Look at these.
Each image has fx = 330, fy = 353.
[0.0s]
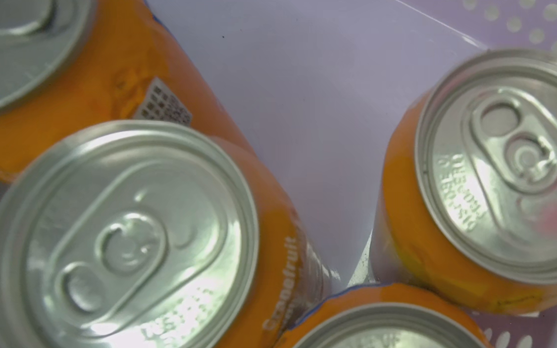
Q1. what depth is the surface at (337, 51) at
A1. Approximately 215 millimetres.

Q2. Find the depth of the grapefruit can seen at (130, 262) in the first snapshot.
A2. I'd estimate 78 millimetres.

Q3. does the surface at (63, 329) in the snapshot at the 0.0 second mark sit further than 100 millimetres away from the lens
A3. Nope

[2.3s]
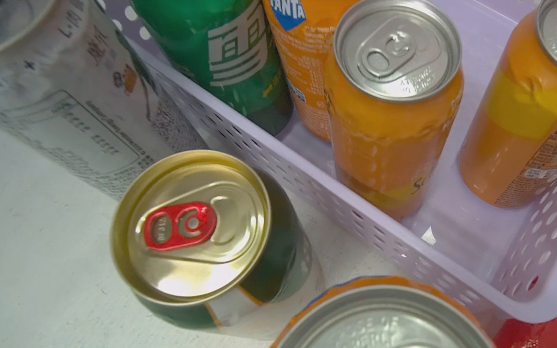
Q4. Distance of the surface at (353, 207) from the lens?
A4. Approximately 159 millimetres.

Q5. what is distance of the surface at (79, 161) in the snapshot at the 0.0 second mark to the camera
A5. Estimated at 85 millimetres.

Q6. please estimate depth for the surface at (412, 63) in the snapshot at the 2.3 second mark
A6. The camera is 137 millimetres from the surface at (412, 63) in the snapshot at the 2.3 second mark.

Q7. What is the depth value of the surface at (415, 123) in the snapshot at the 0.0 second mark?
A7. 77 millimetres.

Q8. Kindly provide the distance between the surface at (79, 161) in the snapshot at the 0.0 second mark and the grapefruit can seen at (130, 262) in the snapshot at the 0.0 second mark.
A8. ~24 millimetres

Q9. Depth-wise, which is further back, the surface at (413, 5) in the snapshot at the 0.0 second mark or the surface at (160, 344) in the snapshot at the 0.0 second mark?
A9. It would be the surface at (413, 5) in the snapshot at the 0.0 second mark.

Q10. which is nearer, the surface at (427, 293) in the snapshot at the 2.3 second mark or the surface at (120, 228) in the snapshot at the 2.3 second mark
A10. It's the surface at (427, 293) in the snapshot at the 2.3 second mark.

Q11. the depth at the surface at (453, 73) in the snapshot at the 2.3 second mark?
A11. Approximately 131 millimetres.

